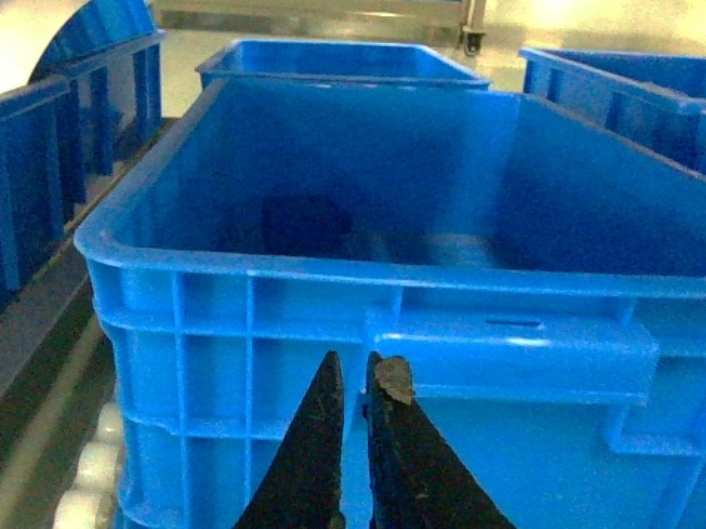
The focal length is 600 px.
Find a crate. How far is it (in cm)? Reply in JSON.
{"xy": [338, 62], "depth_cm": 101.0}
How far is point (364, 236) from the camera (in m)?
0.632
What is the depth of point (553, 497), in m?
0.265
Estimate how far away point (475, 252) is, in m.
0.611
